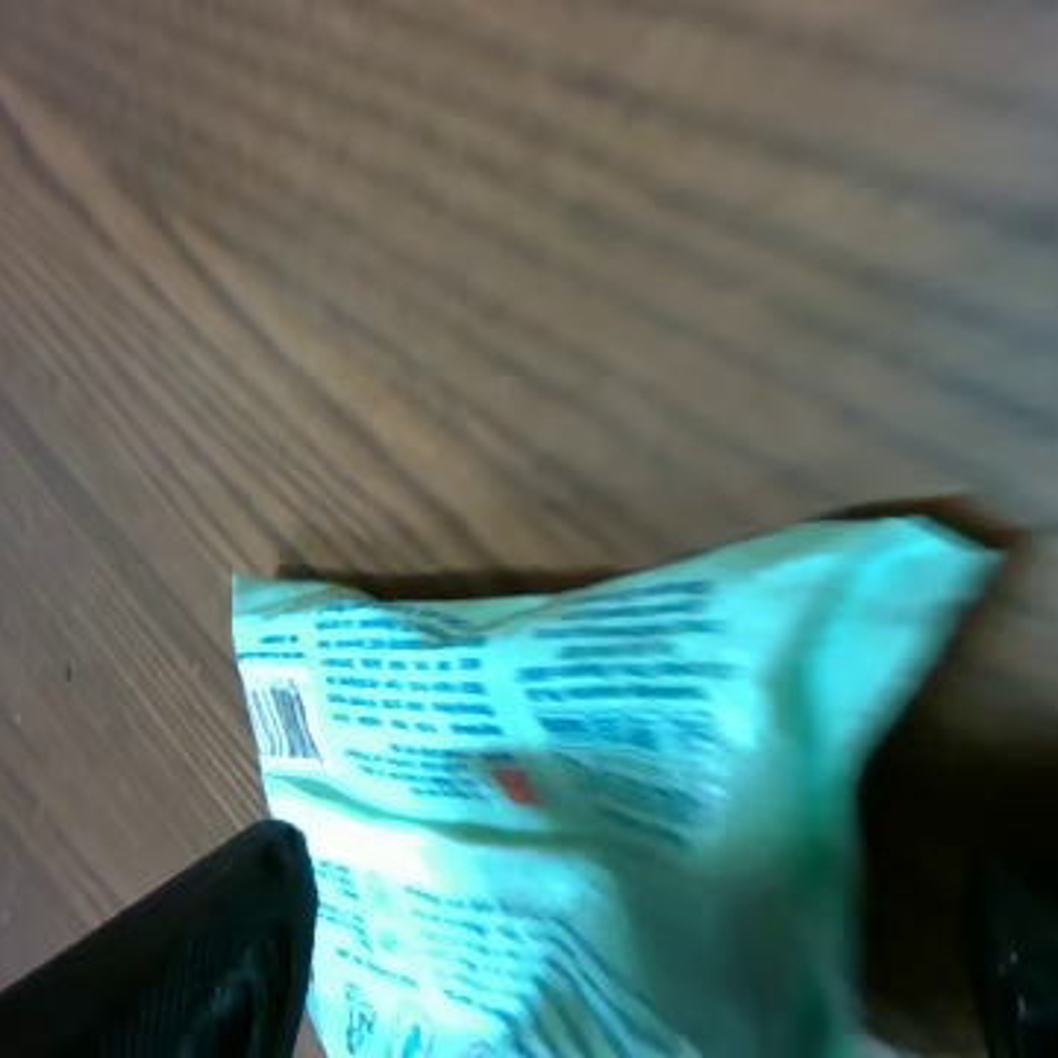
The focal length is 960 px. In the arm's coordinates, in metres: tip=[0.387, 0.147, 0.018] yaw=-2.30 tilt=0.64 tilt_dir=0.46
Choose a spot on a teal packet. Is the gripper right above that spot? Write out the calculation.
Teal packet: at (568, 762)
Going straight down, the gripper lands at: (699, 831)
Offset right in the image ≈ -0.019 m
Offset up in the image ≈ 0.003 m
Image right, in the arm's axes = (cos(yaw), sin(yaw)) = (cos(-2.30), sin(-2.30)) = (-0.666, -0.746)
Image up, in the arm's axes = (-sin(yaw), cos(yaw)) = (0.746, -0.666)
Move = offset right × image right + offset up × image up = -0.019 × (-0.666, -0.746) + 0.003 × (0.746, -0.666) = (0.015, 0.012) m
New position = tip + move = (0.387, 0.147) + (0.015, 0.012) = (0.402, 0.159) m
Distance to move = √(0.015² + 0.012²) = 0.019 m
Lined up (within 0.02 m)? 0.019 < 0.02, so yes
